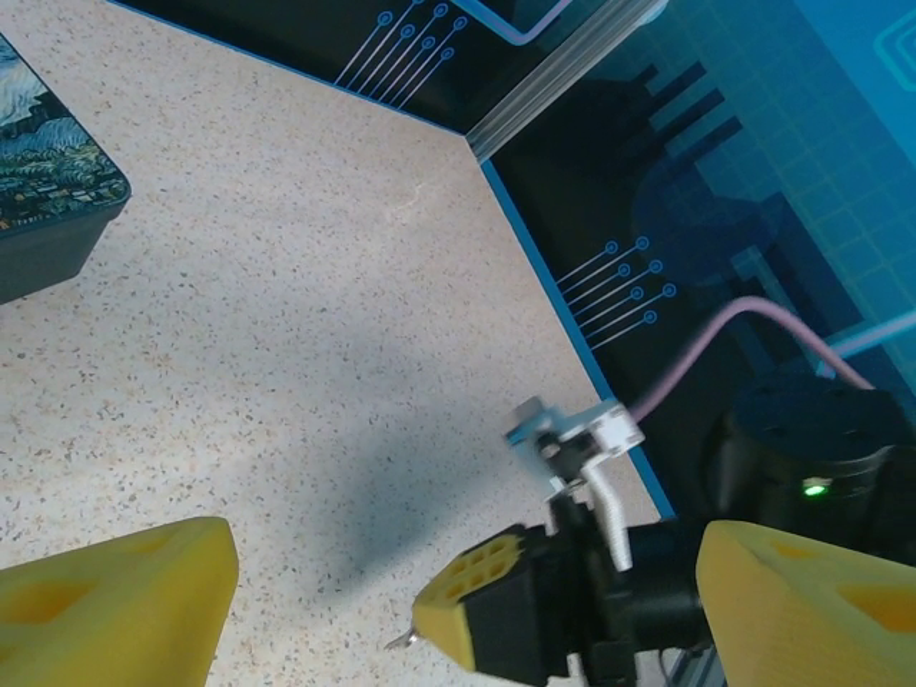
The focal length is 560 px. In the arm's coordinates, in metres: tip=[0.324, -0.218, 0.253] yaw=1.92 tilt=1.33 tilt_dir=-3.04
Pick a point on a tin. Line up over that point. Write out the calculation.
Tin: pixel (42, 156)
Going straight down, the gripper lands: below the picture
Error right in the picture ≈ -0.117 m
Error up in the picture ≈ 0.194 m
Picture right, in the arm's axes = (cos(yaw), sin(yaw)) = (cos(1.92), sin(1.92)) = (-0.342, 0.940)
Picture up, in the arm's axes = (-sin(yaw), cos(yaw)) = (-0.940, -0.342)
Move = error right × picture right + error up × picture up = -0.117 × (-0.342, 0.940) + 0.194 × (-0.940, -0.342) = (-0.142, -0.176) m
New position = tip + move = (0.324, -0.218) + (-0.142, -0.176) = (0.182, -0.394) m
Length of the move = √((-0.142)² + (-0.176)²) = 0.226 m
Lined up to begin with (within 0.02 m)? 0.226 ≥ 0.02, so no
